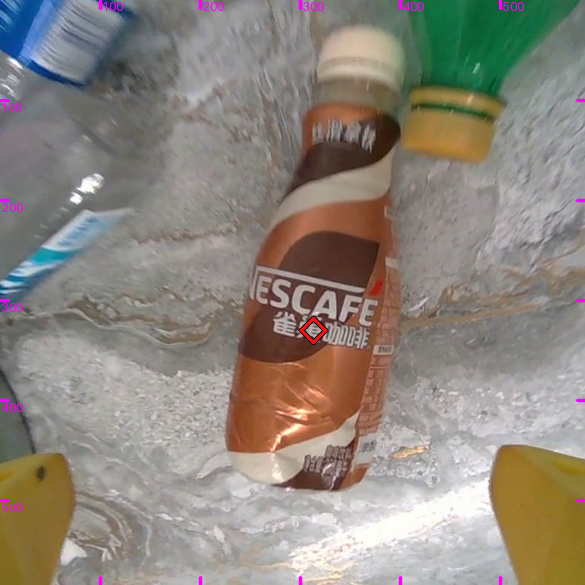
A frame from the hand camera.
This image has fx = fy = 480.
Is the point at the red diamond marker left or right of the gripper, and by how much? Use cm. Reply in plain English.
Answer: To line the gripper up with the point at the red diamond marker, it needs to move 1 centimeter to the right.
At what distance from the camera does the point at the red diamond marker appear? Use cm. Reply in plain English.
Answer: The range from the camera to the point at the red diamond marker is 16 centimeters.
